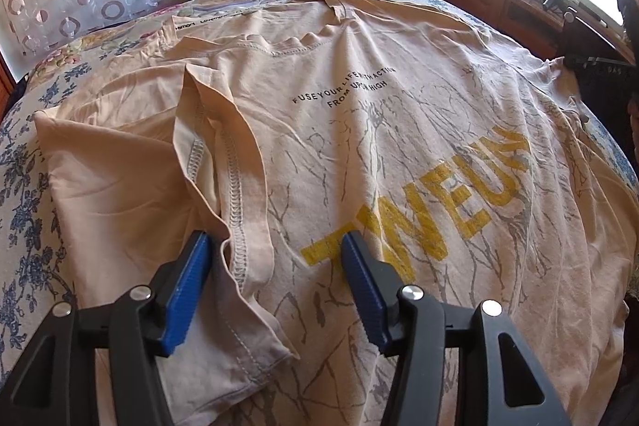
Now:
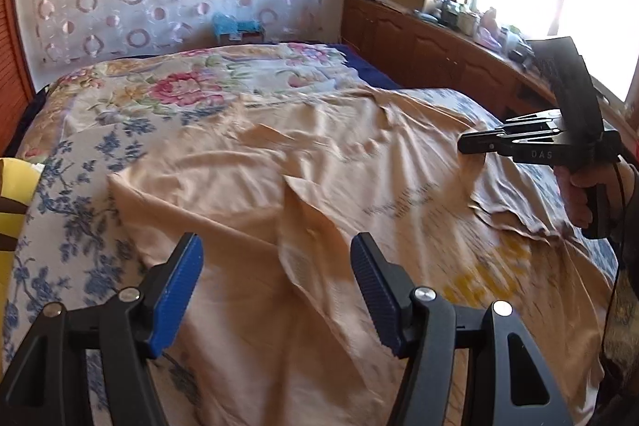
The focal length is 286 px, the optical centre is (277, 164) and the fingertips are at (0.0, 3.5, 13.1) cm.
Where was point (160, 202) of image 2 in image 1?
[71, 124]
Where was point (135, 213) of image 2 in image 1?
[49, 140]
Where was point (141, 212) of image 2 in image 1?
[54, 137]
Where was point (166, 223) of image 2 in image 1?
[73, 142]
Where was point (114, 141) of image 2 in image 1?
[54, 90]
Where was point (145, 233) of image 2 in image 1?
[54, 157]
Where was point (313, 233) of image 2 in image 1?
[212, 123]
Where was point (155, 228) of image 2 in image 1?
[63, 150]
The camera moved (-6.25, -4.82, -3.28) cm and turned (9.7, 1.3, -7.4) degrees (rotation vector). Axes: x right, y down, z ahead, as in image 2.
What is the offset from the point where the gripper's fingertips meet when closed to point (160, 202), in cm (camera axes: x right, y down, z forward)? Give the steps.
In image 1: (71, 124)
Lens distortion: too large to triangulate
Estimated depth ≈ 19.2 cm
Right of the camera ≈ -8.4 cm
Down from the camera ≈ 2.7 cm
Offset = (right, down, depth) − fingertips = (-8.4, 2.7, 19.2) − (0.0, 3.5, 13.1) = (-8.4, -0.8, 6.1) cm
If I closed now, would that point be between the fingertips? no
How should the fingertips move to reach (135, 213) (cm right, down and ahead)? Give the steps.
In image 1: (49, 140)
Lens distortion: too large to triangulate
Estimated depth ≈ 19.0 cm
Right of the camera ≈ -10.5 cm
Down from the camera ≈ 3.6 cm
Offset = (right, down, depth) − fingertips = (-10.5, 3.6, 19.0) − (0.0, 3.5, 13.1) = (-10.5, 0.1, 5.9) cm
If I closed now, would that point be between the fingertips? no
